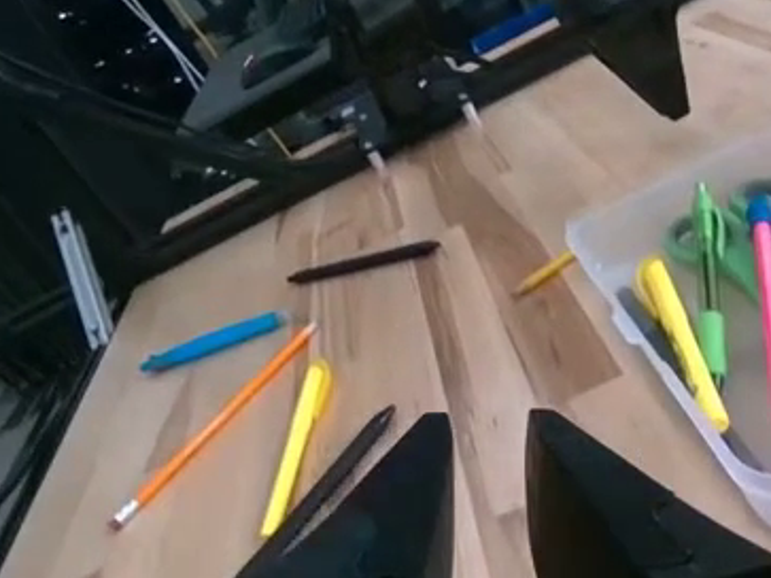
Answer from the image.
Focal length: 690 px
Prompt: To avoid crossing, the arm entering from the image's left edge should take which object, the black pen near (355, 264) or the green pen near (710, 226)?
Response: the black pen

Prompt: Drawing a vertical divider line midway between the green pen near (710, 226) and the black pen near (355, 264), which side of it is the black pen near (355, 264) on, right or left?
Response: left

